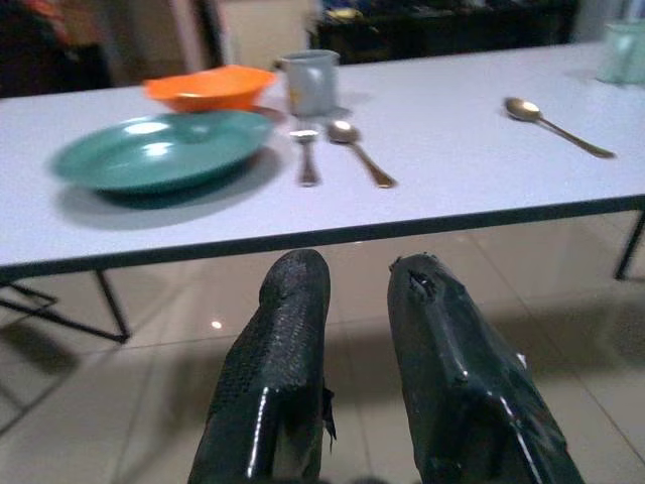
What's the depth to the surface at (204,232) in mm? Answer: 344 mm
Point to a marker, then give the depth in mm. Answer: not in this picture
